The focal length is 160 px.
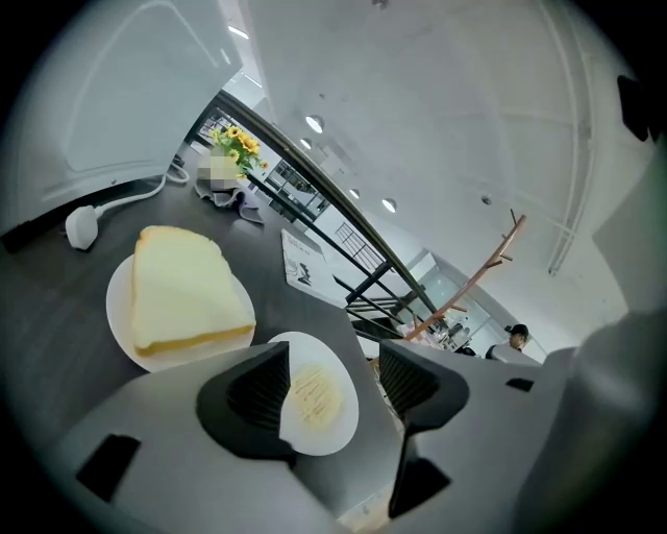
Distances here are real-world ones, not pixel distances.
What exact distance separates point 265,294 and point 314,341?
0.107m

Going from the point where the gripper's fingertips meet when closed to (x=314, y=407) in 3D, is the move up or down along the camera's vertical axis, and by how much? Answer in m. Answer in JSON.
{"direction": "down", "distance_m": 0.109}

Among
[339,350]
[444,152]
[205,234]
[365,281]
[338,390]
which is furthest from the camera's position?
[444,152]

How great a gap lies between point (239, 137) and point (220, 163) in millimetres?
94

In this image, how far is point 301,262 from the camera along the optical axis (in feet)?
1.380

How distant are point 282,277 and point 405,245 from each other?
5278mm

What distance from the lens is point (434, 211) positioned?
4045 millimetres

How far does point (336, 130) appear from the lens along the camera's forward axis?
14.013 ft

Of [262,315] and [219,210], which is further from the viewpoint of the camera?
[219,210]

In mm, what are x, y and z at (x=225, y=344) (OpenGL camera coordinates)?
(-102, -74, -125)

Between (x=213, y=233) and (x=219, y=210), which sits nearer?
(x=213, y=233)

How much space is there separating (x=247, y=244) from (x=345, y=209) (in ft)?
2.035

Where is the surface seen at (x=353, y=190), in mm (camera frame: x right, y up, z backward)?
(860, 3248, -6229)

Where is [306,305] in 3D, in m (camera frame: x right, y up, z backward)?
(-0.053, -0.076, -0.310)

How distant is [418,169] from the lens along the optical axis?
350.7 centimetres

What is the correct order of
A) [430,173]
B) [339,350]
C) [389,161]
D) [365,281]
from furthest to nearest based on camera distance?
[389,161] > [430,173] > [365,281] > [339,350]

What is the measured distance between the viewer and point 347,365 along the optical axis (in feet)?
0.844

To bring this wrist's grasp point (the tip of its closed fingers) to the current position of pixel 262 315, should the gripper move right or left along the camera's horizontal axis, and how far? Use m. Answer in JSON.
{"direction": "left", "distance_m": 0.107}

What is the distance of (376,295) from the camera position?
348.8cm

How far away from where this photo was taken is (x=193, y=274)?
0.123 m

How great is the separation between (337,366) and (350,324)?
167 mm

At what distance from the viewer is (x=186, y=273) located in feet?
0.382

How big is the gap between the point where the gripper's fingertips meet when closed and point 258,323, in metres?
0.135

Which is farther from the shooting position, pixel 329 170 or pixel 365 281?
pixel 329 170

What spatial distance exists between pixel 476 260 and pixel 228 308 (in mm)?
4246

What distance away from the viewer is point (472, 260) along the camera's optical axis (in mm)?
2900

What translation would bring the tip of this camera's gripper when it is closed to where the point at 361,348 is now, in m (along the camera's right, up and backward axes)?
(0.056, -0.134, -0.226)
